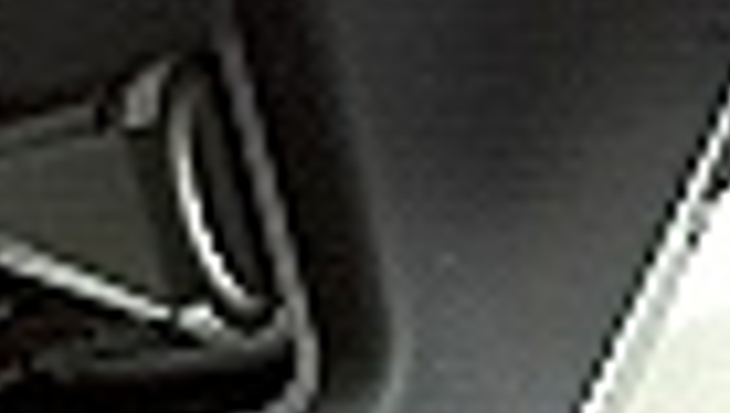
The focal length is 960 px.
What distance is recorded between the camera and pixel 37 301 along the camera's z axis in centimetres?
32.9

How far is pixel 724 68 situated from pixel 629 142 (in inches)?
1.61

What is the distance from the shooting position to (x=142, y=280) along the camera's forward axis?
1.139ft

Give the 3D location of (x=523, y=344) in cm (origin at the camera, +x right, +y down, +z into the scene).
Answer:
(6.4, 5.7, 40.0)

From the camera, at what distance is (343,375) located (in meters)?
0.413

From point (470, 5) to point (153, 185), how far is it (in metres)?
0.150

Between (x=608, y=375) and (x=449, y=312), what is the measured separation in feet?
0.221

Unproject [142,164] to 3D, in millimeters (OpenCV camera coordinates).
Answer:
(-84, -16, 359)

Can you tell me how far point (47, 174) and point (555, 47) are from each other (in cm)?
20.5

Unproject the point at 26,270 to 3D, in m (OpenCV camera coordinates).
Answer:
(-0.114, 0.021, 0.311)

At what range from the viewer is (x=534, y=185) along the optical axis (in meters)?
0.401

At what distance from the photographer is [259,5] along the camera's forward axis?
1.368ft

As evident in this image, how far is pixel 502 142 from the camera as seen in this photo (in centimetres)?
40.4

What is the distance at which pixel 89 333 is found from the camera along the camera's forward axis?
0.335m

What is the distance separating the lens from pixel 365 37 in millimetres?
420

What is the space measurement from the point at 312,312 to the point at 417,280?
0.153ft

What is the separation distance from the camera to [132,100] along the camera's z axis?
0.378 meters

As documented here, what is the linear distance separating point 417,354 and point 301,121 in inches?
4.38
